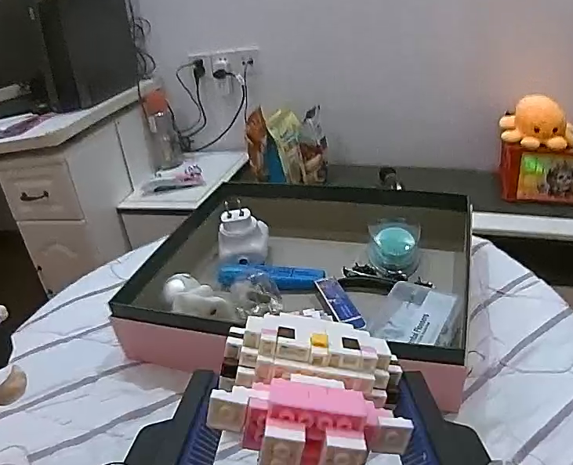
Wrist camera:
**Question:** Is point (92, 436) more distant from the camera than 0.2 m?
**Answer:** Yep

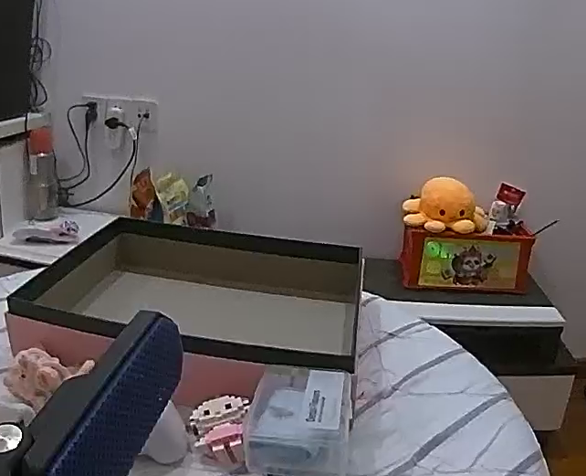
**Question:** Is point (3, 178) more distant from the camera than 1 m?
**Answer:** Yep

